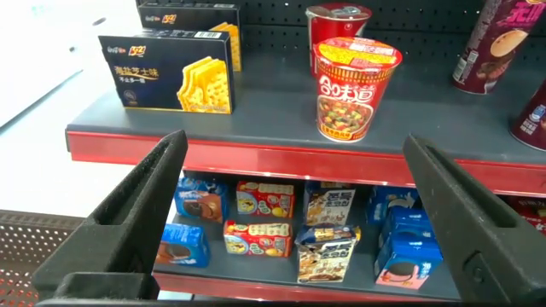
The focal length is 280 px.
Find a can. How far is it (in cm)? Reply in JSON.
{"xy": [359, 60], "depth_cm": 28.5}
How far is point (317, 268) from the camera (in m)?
0.559
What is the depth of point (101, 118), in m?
0.365
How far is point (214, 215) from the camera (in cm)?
68.9
